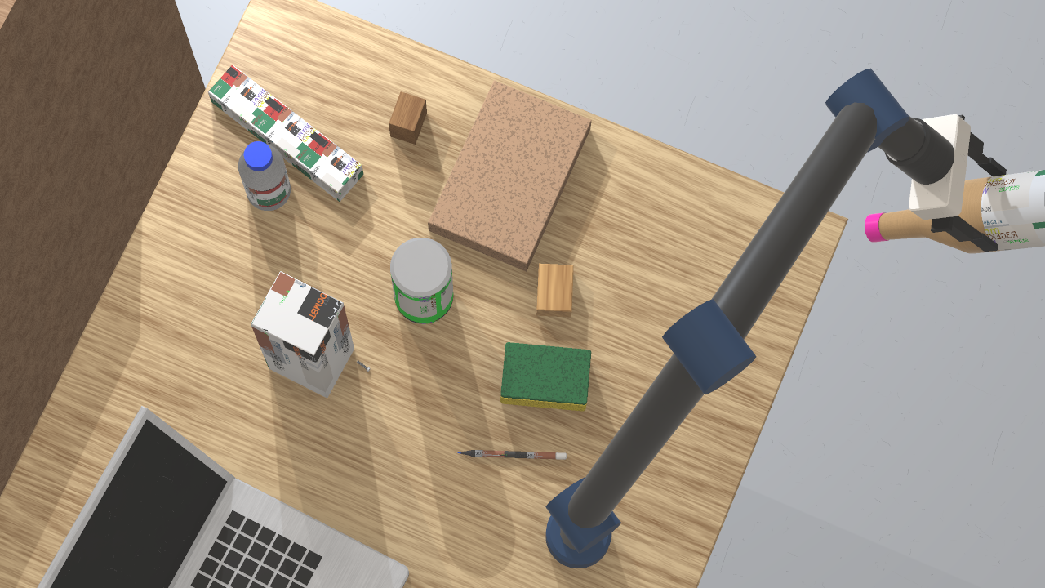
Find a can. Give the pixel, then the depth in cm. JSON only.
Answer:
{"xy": [422, 280], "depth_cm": 231.8}

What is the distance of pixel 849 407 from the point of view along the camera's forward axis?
3247 millimetres

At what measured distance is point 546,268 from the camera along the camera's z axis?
242.4 centimetres

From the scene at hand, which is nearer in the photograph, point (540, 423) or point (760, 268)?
point (760, 268)

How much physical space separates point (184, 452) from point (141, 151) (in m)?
0.742

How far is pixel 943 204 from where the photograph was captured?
2.098 metres

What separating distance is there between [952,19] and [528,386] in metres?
1.347

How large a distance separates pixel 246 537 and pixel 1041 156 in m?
1.563

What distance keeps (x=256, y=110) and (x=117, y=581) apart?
1.835 feet

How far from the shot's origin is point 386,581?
2.342m

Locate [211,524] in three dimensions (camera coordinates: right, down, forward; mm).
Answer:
(-336, 249, 2355)

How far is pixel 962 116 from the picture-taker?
2154mm

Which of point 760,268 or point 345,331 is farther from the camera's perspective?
point 345,331

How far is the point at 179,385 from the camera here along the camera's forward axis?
2.408m

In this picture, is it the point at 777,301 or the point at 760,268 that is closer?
the point at 760,268

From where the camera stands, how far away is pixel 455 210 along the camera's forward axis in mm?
2434

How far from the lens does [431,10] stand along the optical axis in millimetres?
3407

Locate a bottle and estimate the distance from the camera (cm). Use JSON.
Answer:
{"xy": [264, 176], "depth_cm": 237.2}

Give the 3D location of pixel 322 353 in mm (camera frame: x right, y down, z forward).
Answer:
(-207, 61, 2253)
